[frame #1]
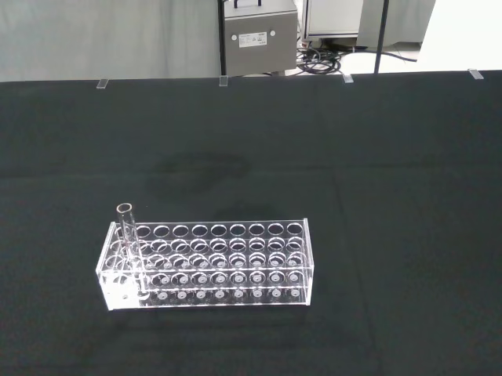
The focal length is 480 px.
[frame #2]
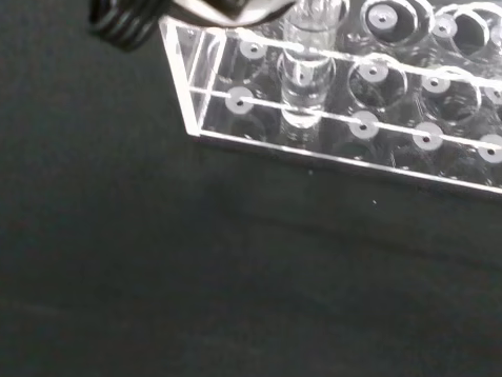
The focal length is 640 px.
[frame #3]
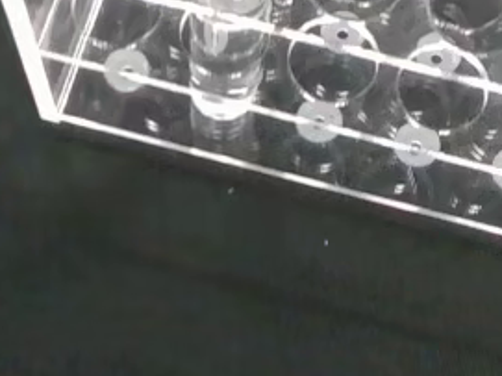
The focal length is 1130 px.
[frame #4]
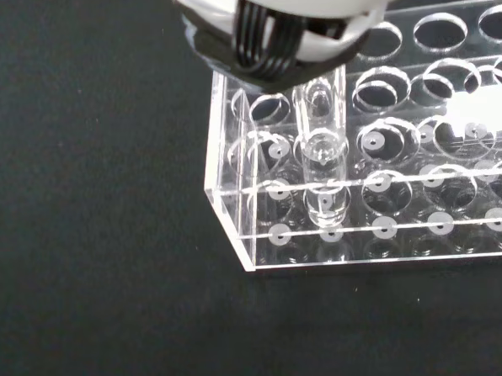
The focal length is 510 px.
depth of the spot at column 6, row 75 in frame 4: 14 inches
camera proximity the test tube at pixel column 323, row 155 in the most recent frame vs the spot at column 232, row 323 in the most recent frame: the test tube at pixel column 323, row 155 in the most recent frame
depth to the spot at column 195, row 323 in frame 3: 10 inches
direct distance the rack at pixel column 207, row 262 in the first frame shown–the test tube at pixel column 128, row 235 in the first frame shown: 4 inches
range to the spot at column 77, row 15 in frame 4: 14 inches
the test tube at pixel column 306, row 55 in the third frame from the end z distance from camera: 8 inches
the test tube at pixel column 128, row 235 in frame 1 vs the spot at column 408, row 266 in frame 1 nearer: the test tube at pixel column 128, row 235 in frame 1
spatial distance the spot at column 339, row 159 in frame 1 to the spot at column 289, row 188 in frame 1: 5 inches
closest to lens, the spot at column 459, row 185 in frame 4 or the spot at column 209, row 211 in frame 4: the spot at column 459, row 185 in frame 4
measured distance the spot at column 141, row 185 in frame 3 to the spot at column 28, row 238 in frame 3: 1 inch
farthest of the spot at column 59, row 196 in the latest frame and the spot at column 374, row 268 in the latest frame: the spot at column 59, row 196 in the latest frame
